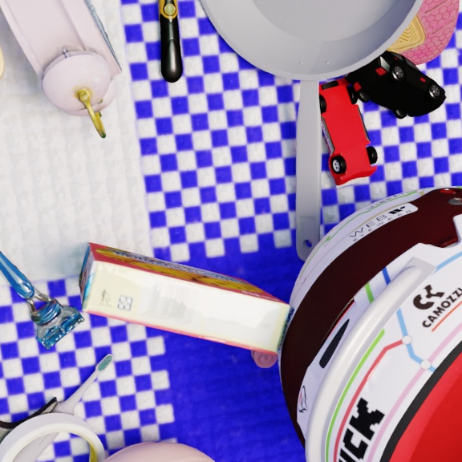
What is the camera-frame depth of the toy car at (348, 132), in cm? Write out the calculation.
Opposite edges: (328, 82), (359, 178)
Real span across the view ≈ 8.8 cm
Apparent span = √((359 − 328)² + (178 − 82)²) = 101 px
Focal length ≈ 740 px
Depth = focal length × real span / apparent span = 740 × 8.8 / 101 = 64.5 cm
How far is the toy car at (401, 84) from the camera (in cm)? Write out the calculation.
Opposite edges: (345, 76), (445, 98)
Real span across the view ≈ 8.7 cm
Apparent span = √((445 − 345)² + (98 − 76)²) = 102 px
Depth = focal length × real span / apparent span = 740 × 8.7 / 102 = 63.1 cm
